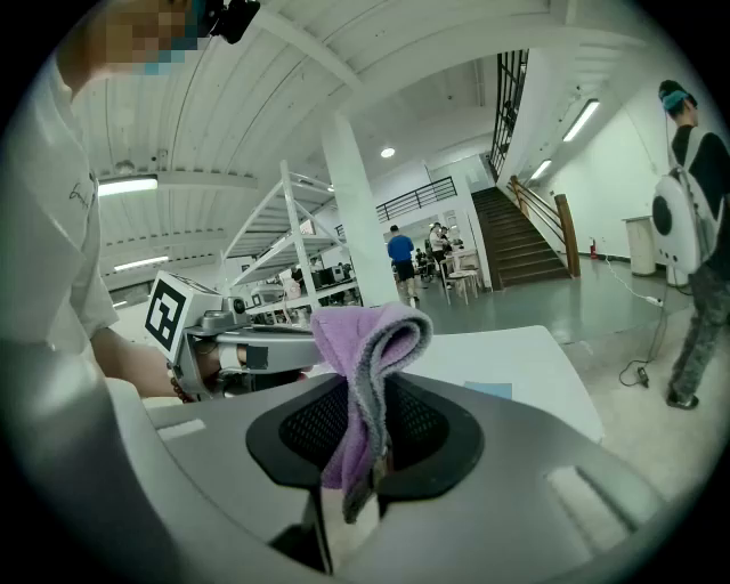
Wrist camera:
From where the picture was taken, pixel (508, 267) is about 2.46m away.
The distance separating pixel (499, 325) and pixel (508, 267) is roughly 1.70m.
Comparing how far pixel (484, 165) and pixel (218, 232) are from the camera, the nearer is pixel (218, 232).
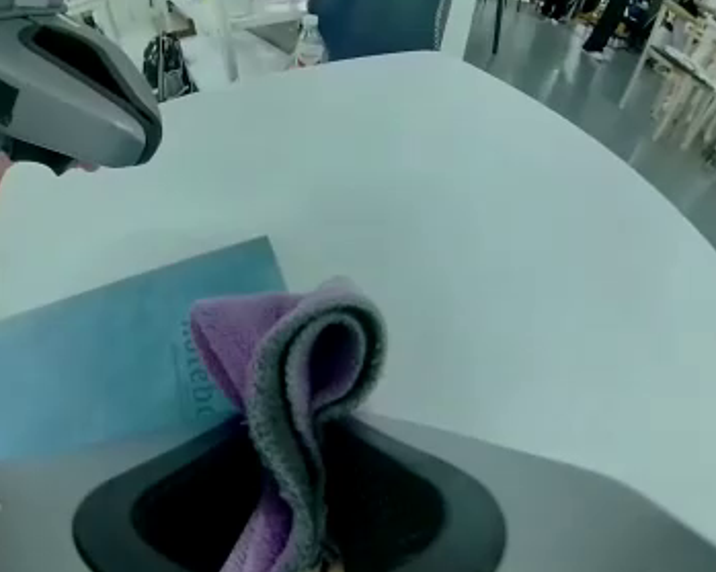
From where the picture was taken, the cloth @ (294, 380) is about 0.08m away.
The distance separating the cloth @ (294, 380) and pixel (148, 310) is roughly 0.11m.
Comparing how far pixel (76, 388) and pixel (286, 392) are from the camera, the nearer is pixel (286, 392).
